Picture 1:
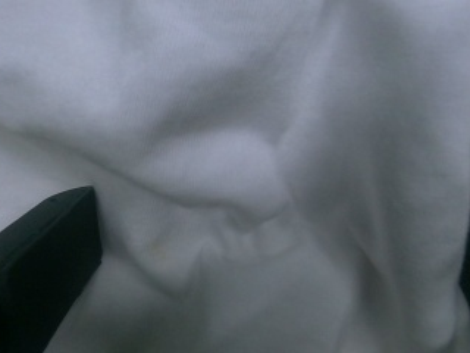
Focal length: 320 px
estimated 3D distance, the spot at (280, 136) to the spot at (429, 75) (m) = 0.04
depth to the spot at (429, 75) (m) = 0.07
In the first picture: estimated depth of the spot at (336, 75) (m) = 0.08
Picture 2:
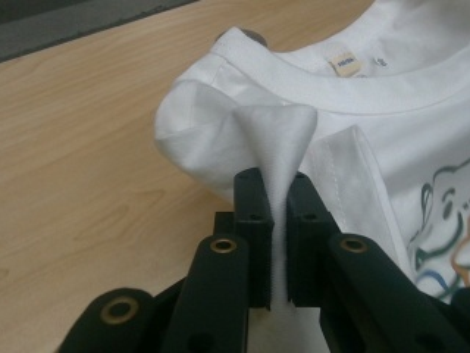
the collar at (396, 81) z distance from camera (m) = 0.13
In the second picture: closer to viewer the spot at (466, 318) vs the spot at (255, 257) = spot at (466, 318)
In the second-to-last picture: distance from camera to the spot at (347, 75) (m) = 0.08
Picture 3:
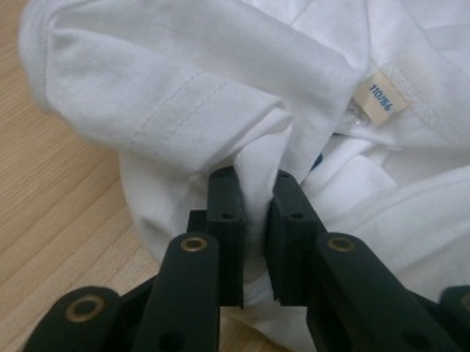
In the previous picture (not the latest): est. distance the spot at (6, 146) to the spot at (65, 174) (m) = 0.05
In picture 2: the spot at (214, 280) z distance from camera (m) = 0.06
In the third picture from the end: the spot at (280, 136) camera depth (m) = 0.09
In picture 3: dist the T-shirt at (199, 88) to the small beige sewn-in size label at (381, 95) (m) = 0.06
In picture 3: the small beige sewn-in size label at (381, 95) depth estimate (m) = 0.10
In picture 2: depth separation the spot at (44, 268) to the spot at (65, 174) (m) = 0.03
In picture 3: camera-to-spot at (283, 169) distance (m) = 0.10
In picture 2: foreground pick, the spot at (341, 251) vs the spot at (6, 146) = spot at (341, 251)
